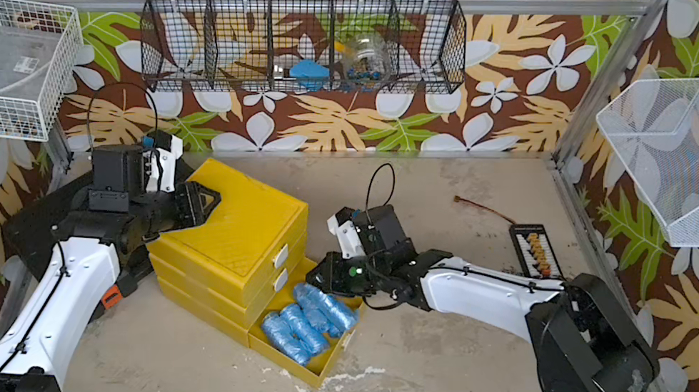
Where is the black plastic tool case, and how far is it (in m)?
(134, 239), 0.641 m
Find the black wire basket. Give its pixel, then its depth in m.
(240, 32), 0.982 m
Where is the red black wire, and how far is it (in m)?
(457, 198), 1.154 m
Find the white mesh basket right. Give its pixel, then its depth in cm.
(672, 135), 91.3 cm
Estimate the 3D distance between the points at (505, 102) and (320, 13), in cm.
48.6
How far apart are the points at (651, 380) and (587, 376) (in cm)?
8.1
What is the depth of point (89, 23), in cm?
100.7
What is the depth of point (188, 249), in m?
0.80
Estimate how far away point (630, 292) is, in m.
1.06
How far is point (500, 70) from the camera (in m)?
1.10
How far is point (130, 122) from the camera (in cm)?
120.3
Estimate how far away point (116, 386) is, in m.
0.89
